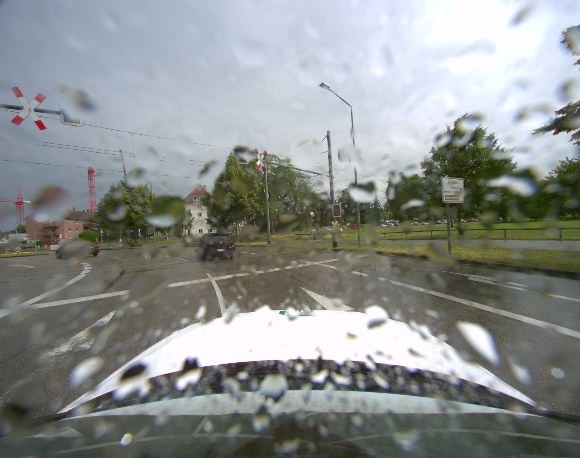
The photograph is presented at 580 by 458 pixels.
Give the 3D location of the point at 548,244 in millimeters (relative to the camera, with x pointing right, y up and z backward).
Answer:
(12252, -821, -10468)

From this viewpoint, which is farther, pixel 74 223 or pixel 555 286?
pixel 74 223

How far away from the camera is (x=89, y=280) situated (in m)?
7.96

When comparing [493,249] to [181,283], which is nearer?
[181,283]

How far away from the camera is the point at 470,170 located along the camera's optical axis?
18686mm

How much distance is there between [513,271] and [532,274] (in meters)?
0.42

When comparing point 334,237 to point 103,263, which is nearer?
point 103,263

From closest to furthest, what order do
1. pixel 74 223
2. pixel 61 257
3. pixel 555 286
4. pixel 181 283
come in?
1. pixel 555 286
2. pixel 181 283
3. pixel 61 257
4. pixel 74 223

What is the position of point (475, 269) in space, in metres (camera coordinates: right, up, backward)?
(5.66, -1.30, -6.78)

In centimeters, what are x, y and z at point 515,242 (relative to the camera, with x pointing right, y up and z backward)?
(1223, -81, -1198)

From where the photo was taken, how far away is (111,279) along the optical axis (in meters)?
7.88

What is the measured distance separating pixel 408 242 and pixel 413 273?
10623 millimetres

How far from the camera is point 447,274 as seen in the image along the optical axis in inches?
252

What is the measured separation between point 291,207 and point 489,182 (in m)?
30.0

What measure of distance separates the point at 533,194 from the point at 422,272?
157 ft

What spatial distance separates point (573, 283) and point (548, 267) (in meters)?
1.32

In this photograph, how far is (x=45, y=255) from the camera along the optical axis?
29.0 meters

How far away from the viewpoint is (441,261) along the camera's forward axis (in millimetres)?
8876

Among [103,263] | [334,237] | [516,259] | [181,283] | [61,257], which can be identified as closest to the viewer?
[181,283]

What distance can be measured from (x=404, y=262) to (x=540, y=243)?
8.40 m

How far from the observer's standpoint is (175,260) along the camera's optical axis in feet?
42.6

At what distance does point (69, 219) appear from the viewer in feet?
241

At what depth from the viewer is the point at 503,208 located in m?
40.2
